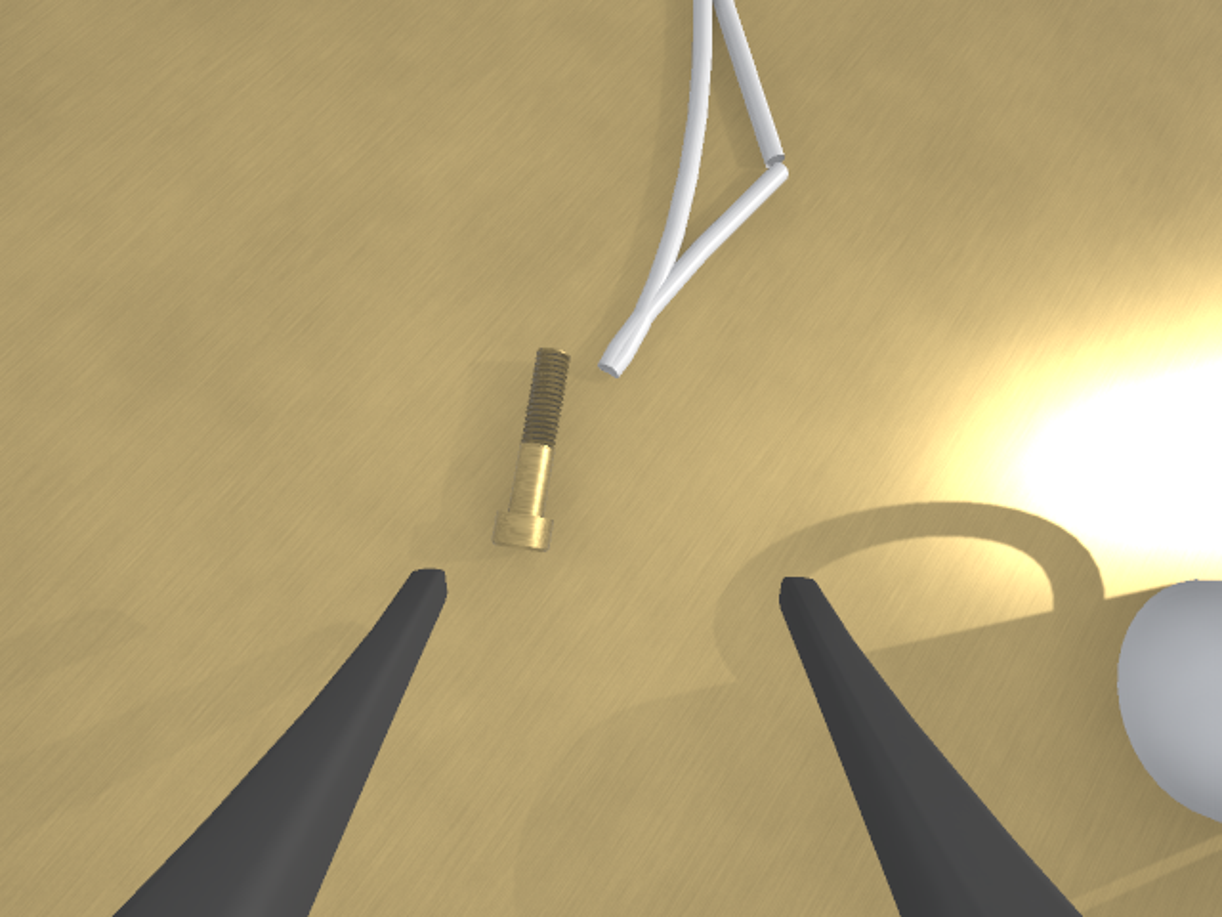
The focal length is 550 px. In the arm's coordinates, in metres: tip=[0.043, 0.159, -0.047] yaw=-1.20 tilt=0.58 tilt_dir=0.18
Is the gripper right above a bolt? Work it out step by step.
Bolt: pixel (535, 457)
Going straight down, the gripper lands at: (592, 574)
Offset right in the picture ≈ -0.017 m
Offset up in the picture ≈ 0.030 m
Picture right, in the arm's axes = (cos(yaw), sin(yaw)) = (cos(-1.20), sin(-1.20)) = (0.362, -0.932)
Picture up, in the arm's axes = (-sin(yaw), cos(yaw)) = (0.932, 0.362)
Move = offset right × picture right + offset up × picture up = -0.017 × (0.362, -0.932) + 0.030 × (0.932, 0.362) = (0.022, 0.027) m
Goal = tip + move = (0.043, 0.159) + (0.022, 0.027) = (0.065, 0.186) m
Distance to move = √(0.022² + 0.027²) = 0.035 m
Lined up (within 0.02 m)? 0.035 ≥ 0.02, so no
